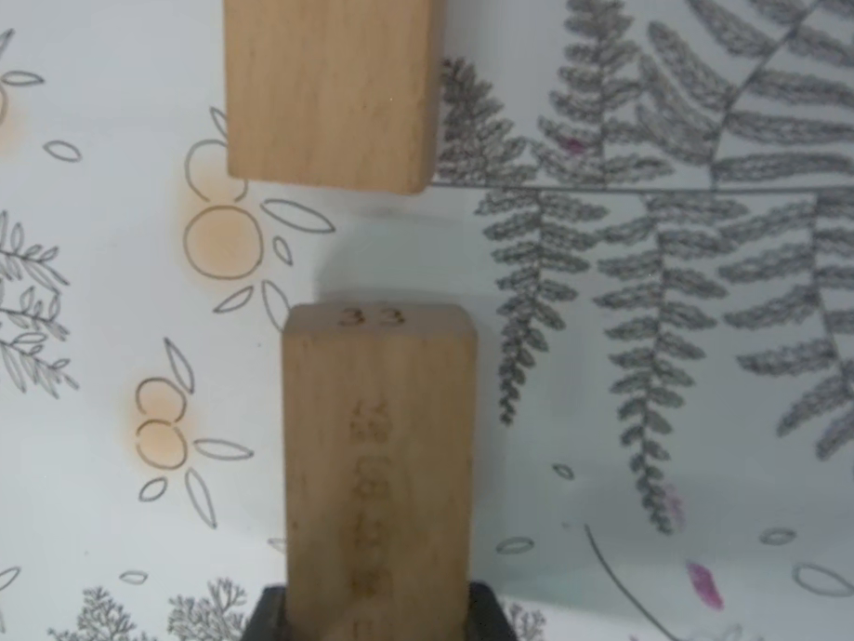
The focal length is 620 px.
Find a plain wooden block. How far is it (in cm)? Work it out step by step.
Pixel: (380, 365)
Edge pixels: (287, 560), (467, 560)
Apparent span = 467 − 287 = 180 px
Real span ≈ 2.4 cm
Depth = focal length × real span ÷ apparent span = 620 × 2.4 ÷ 180 = 8.3 cm
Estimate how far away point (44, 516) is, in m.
0.119
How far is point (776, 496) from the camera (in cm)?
9.0
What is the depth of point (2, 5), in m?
0.094
